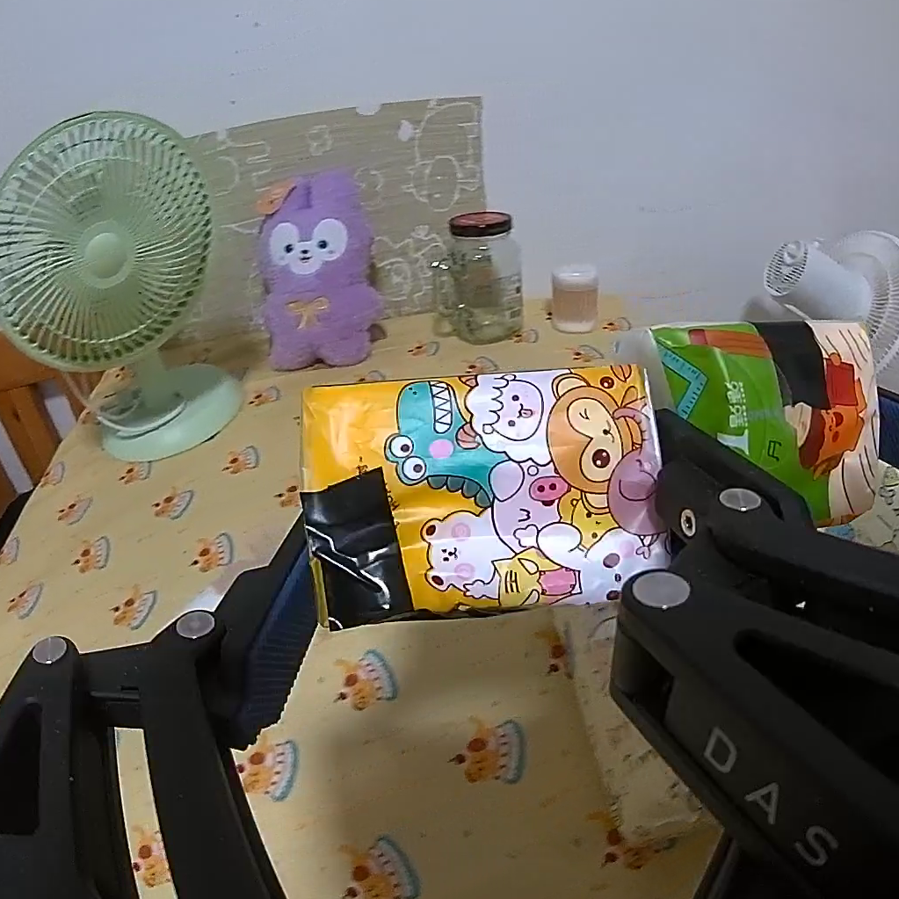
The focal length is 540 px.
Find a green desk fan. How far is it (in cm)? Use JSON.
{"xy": [98, 228], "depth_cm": 32.4}
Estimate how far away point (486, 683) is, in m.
0.263
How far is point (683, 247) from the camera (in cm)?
77.4
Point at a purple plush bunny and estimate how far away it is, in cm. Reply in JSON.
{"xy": [314, 243], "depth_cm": 56.6}
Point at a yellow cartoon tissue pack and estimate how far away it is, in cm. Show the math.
Position in the image: (494, 489)
Endpoints: (470, 376), (492, 609)
Size in the image = √((492 - 470)² + (609 - 376)²) = 234 px
True size ≈ 4.7 cm
Depth = focal length · true size / size in the image = 540 · 4.7 / 234 = 10.8 cm
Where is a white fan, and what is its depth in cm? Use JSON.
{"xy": [866, 275], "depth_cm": 66.9}
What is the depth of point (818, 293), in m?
0.649
